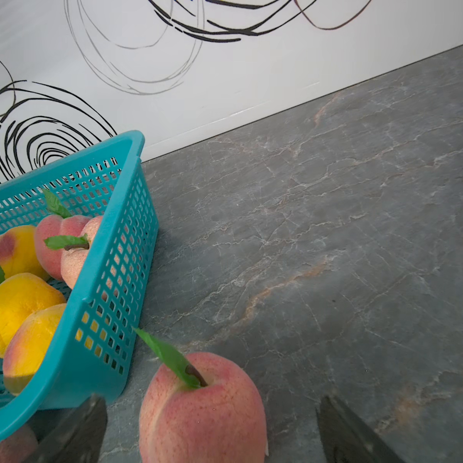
Which of the basket seen at 98,352 and the green leaf seen at 176,362 has the smaller distance to the fingertips? Answer: The green leaf.
